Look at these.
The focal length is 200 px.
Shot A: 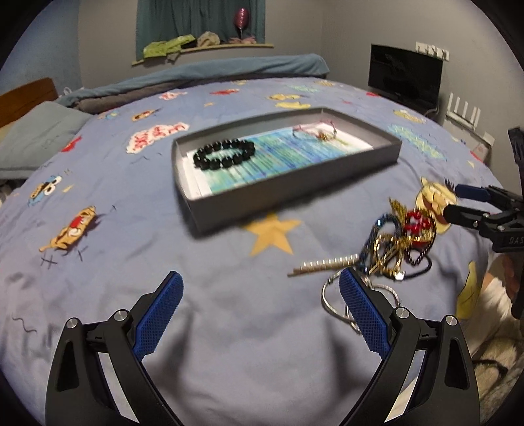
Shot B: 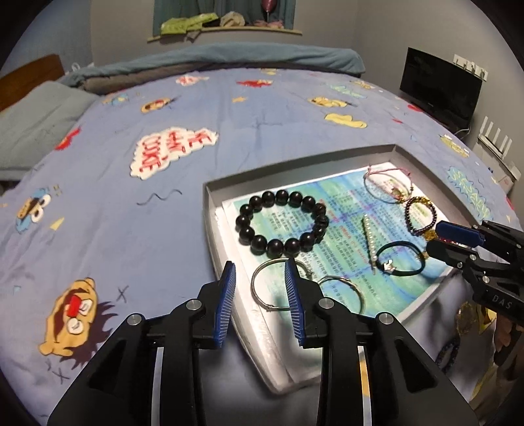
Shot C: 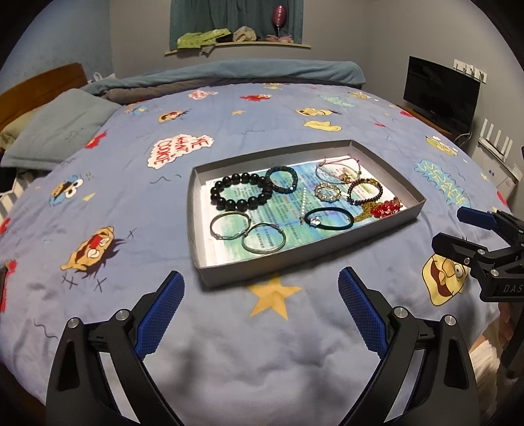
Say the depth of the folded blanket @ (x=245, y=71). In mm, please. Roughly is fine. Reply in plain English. By my estimate, the folded blanket @ (x=245, y=71) is 955 mm from the camera.
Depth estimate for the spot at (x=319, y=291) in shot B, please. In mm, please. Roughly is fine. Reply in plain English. In camera coordinates, the spot at (x=319, y=291) in shot B has a depth of 88 mm.
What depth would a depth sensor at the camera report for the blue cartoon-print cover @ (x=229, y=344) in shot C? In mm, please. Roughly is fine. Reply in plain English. The z-distance from the camera to the blue cartoon-print cover @ (x=229, y=344) in shot C is 152 mm.
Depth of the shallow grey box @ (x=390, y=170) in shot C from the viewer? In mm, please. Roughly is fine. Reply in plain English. The range from the camera to the shallow grey box @ (x=390, y=170) in shot C is 271 mm.
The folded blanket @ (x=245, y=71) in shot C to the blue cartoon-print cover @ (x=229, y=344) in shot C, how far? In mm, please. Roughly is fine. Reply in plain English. A straight line from the folded blanket @ (x=245, y=71) in shot C to the blue cartoon-print cover @ (x=229, y=344) in shot C would be 1259 mm long.
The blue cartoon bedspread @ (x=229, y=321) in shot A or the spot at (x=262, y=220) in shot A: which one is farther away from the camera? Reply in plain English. Depth comparison of the blue cartoon bedspread @ (x=229, y=321) in shot A and the spot at (x=262, y=220) in shot A: the farther is the spot at (x=262, y=220) in shot A.
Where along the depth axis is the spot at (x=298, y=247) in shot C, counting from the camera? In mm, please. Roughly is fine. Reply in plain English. Measured from the camera, the spot at (x=298, y=247) in shot C is 174 mm away.
